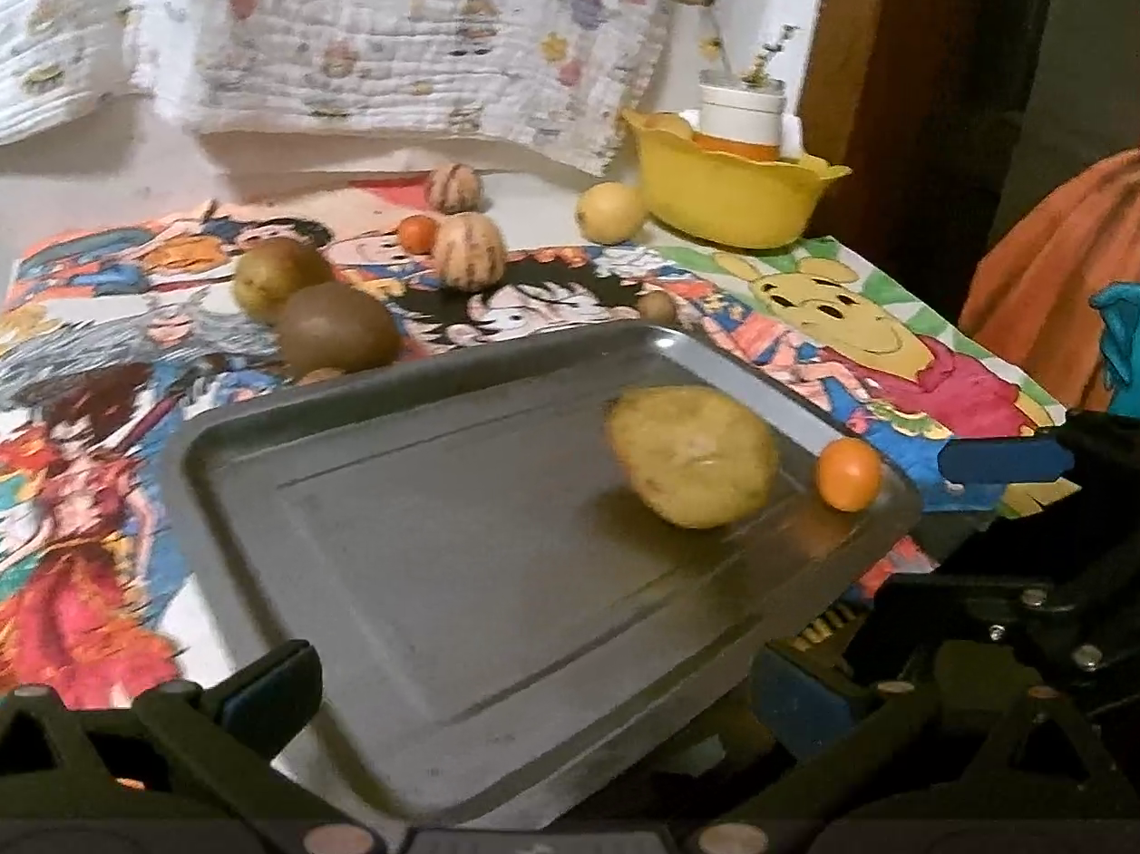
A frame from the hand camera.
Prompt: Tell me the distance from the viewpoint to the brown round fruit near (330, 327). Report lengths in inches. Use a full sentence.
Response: The brown round fruit near (330, 327) has a depth from the camera of 12.1 inches.

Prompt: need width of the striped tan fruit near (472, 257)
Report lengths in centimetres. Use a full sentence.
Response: Side to side, the width of the striped tan fruit near (472, 257) is about 4.8 centimetres.

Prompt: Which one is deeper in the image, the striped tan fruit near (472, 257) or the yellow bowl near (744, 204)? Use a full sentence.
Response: Between the yellow bowl near (744, 204) and the striped tan fruit near (472, 257), the object deeper in the scene is the yellow bowl.

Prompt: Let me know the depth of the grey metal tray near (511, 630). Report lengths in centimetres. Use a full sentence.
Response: The camera is separated from the grey metal tray near (511, 630) by 22.1 centimetres.

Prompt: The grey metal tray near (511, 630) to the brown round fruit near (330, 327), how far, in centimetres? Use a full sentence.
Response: In the real scene, the grey metal tray near (511, 630) and the brown round fruit near (330, 327) are separated by 17.7 centimetres, point to point.

